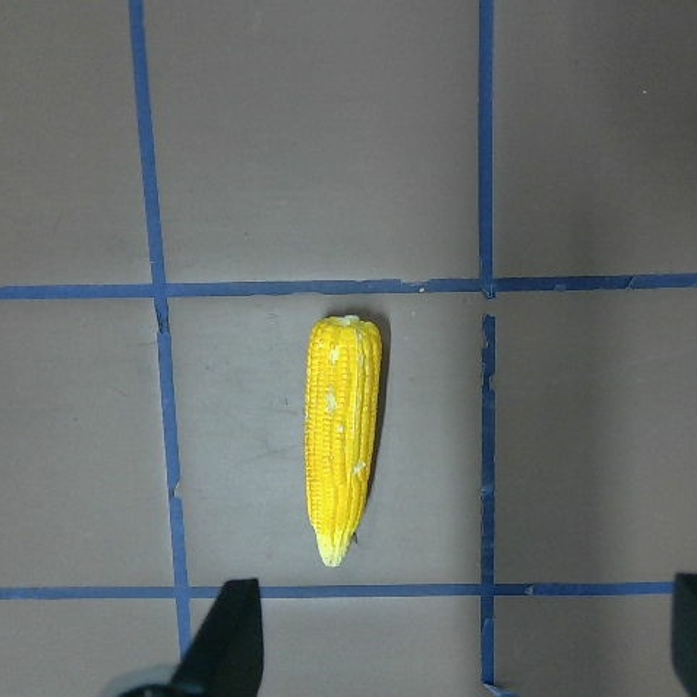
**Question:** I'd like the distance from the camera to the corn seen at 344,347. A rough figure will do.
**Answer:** 46 centimetres

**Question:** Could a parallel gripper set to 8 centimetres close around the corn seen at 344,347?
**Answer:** Yes

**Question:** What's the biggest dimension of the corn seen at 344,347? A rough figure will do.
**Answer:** 19 centimetres

